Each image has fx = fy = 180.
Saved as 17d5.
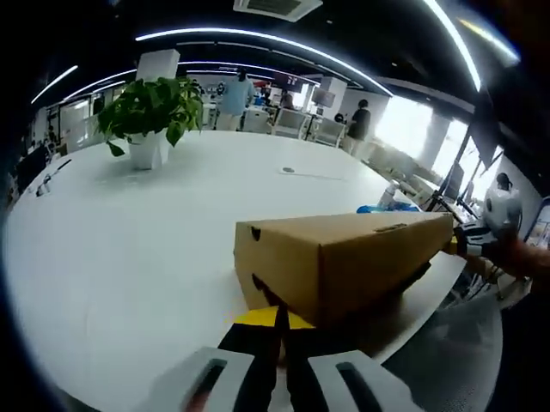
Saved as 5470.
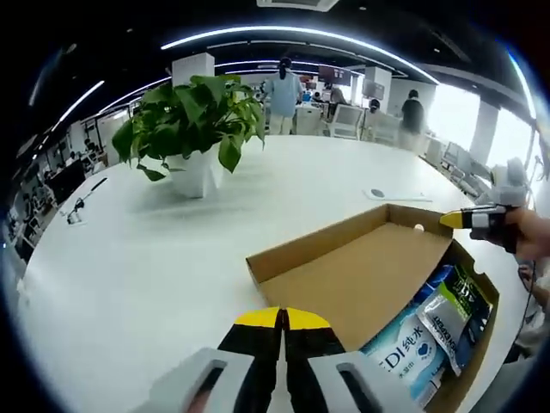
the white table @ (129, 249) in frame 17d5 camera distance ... 0.2 m
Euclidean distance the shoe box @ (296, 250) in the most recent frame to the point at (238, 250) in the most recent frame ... 0.1 m
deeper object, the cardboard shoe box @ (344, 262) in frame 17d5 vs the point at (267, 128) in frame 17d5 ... the point at (267, 128) in frame 17d5
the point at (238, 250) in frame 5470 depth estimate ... 0.3 m
